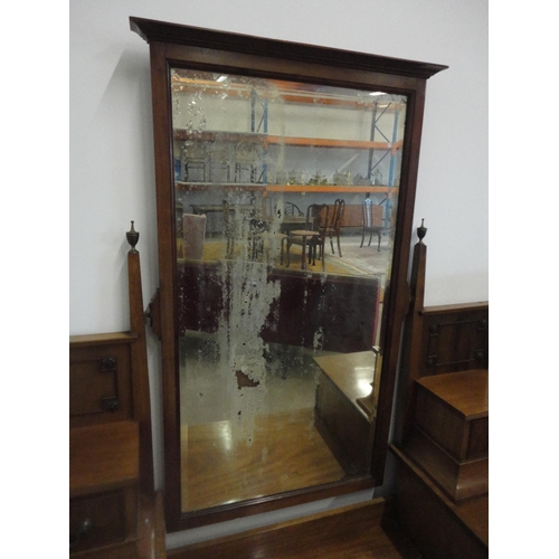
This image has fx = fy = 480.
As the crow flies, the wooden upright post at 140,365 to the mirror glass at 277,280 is 326 mm.
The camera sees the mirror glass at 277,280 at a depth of 1004 mm.
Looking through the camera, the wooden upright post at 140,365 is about 951 mm away.
